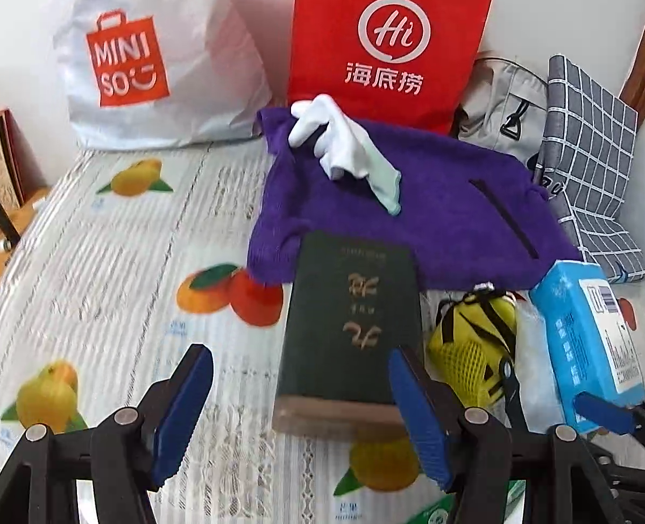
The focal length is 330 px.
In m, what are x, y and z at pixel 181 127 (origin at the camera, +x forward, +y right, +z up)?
(0.312, -0.150, 0.146)

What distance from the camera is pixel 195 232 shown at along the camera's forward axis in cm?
27.7

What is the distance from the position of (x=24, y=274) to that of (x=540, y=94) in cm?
65.8

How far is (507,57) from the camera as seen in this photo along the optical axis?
1.111ft

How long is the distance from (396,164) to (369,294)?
0.244 meters

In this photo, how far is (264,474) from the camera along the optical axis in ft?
0.561

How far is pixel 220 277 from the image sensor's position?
0.833 ft

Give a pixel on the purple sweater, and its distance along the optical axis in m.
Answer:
[414,210], 0.337 m

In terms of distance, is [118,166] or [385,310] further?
[118,166]

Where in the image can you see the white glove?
(344, 145)

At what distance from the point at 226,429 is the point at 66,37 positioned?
40.0 centimetres

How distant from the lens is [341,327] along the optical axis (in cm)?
17.5

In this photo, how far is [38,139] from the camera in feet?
1.440

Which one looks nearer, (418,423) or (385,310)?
(418,423)

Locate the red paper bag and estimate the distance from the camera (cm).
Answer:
(387, 32), 30.5 cm

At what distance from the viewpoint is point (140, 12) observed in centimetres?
19.1

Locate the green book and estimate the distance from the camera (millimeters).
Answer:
(349, 323), 178 millimeters

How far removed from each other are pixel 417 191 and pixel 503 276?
14.0cm

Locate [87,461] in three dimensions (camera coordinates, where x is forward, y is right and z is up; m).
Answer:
(0.055, -0.057, -0.050)

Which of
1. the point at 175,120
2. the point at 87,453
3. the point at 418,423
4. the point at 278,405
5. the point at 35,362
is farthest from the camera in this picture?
the point at 175,120

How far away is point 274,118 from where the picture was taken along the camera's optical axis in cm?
33.8
